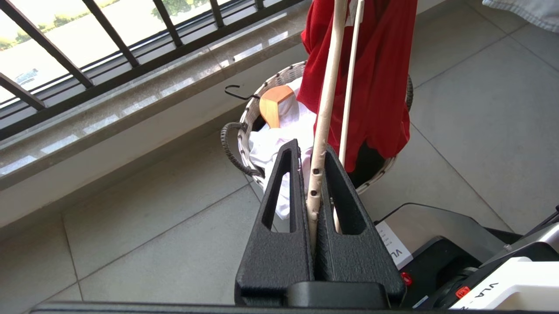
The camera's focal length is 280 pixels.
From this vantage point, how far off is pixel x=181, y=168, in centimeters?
Roughly 100.2 centimeters.
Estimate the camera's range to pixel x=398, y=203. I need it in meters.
Roughly 0.906 meters.
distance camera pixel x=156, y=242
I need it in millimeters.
Roughly 908 millimeters.
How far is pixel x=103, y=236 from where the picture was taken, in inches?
Roughly 36.3 inches.
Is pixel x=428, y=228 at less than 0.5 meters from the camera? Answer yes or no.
No.
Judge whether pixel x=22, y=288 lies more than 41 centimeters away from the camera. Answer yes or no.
Yes.
